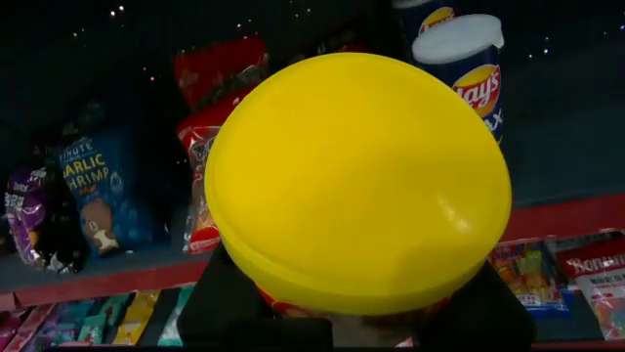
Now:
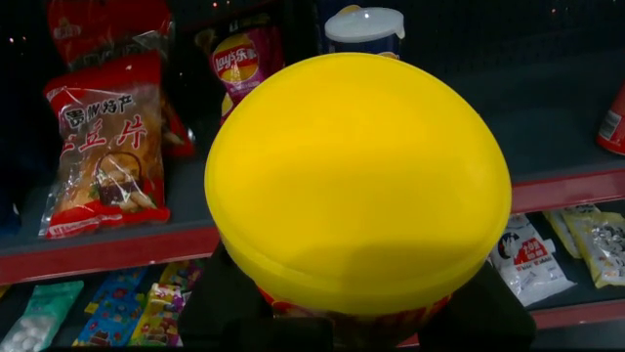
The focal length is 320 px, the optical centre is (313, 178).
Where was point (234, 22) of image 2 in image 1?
[322, 43]
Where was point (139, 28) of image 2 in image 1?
[241, 66]
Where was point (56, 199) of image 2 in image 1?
[193, 221]
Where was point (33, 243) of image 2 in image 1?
[180, 257]
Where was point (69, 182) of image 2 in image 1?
[201, 206]
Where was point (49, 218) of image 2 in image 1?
[189, 236]
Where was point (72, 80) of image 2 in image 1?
[195, 120]
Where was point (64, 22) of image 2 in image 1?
[186, 72]
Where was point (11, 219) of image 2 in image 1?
[163, 236]
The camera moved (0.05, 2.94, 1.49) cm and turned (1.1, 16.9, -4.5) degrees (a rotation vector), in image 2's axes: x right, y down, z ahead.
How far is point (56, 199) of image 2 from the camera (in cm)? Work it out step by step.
Match in image 1: (193, 221)
Lens distortion: small
Without the rotation = (193, 221) rotated by (-1.1, -16.9, 4.5) degrees = (63, 220)
Parallax in y = 220 - 199 = 21 px
Pixels from centre = 220 - 178 = 42 px
Depth = (focal length * move down - pixels from centre * move ahead) / parallax = (320 * 2.94 - 42 * 1.49) / 21 = (940.8 - 62.58) / 21 = 878.22 / 21 = 41.8 cm
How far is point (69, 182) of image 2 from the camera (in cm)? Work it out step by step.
Match in image 1: (201, 206)
Lens distortion: small
Without the rotation = (201, 206) rotated by (-1.1, -16.9, 4.5) degrees = (76, 203)
Parallax in y = 203 - 182 = 21 px
Pixels from centre = 203 - 178 = 25 px
Depth = (focal length * move down - pixels from centre * move ahead) / parallax = (320 * 2.94 - 25 * 1.49) / 21 = (940.8 - 37.25) / 21 = 903.55 / 21 = 43.0 cm
